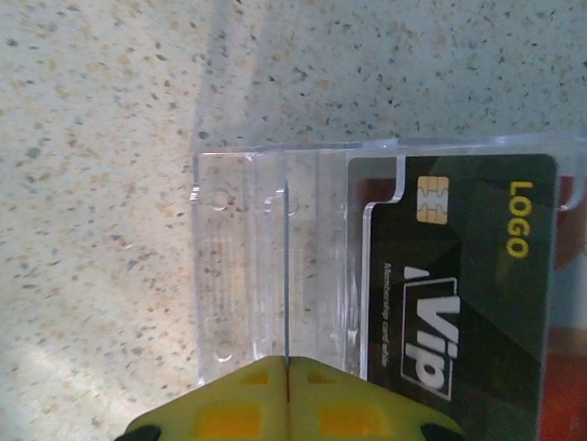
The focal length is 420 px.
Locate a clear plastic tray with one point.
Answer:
[249, 273]

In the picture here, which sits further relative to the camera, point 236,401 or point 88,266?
point 88,266

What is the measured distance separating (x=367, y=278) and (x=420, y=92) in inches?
3.59

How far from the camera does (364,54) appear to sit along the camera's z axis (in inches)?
6.44

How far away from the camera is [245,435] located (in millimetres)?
71

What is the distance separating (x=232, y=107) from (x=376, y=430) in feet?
0.411

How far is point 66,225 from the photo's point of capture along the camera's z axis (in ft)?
0.518

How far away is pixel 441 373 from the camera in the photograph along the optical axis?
0.332 ft

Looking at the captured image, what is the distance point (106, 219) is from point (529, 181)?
14.1 cm

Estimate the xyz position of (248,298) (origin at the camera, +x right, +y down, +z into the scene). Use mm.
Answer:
(-18, 31, 170)

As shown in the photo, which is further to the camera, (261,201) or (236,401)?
(261,201)

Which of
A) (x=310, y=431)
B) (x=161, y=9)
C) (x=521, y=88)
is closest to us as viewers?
(x=310, y=431)

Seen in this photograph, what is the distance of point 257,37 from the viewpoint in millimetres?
158

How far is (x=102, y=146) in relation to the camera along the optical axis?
0.156m

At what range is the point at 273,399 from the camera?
0.232 feet

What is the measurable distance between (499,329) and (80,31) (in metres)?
0.163

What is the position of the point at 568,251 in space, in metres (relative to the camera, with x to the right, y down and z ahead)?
(0.054, 0.006, 0.084)

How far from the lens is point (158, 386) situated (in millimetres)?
171
